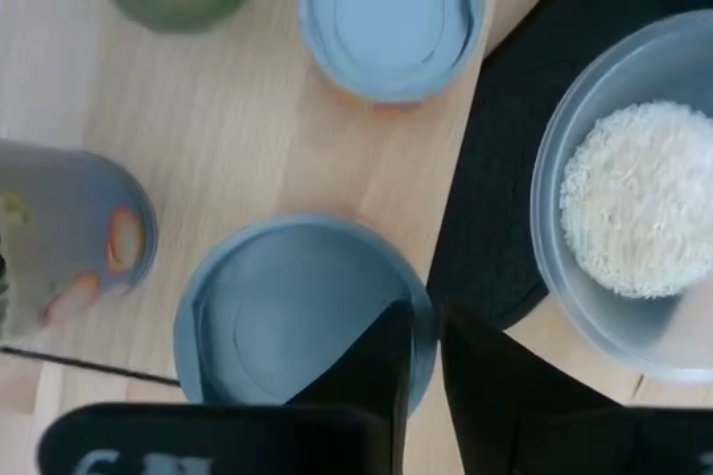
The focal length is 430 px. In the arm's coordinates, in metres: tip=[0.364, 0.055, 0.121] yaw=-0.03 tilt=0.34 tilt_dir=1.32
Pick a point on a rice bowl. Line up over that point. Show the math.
Rice bowl: pixel (671, 198)
Going straight down, the gripper lands at: (391, 281)
Offset right in the image ~ 0.145 m
Offset up in the image ~ 0.039 m
Image right, in the arm's axes = (cos(yaw), sin(yaw)) = (cos(-0.03), sin(-0.03)) = (1.000, -0.030)
Image up, in the arm's axes = (-sin(yaw), cos(yaw)) = (0.030, 1.000)
Move = offset right * image right + offset up * image up = 0.145 * (1.000, -0.030) + 0.039 * (0.030, 1.000) = (0.146, 0.035) m
Goal = tip + move = (0.364, 0.055) + (0.146, 0.035) = (0.510, 0.090) m
Length of the move = sqrt(0.146**2 + 0.035**2) = 0.150 m
Lined up before moving (within 0.02 m)? 0.150 >= 0.02, so no
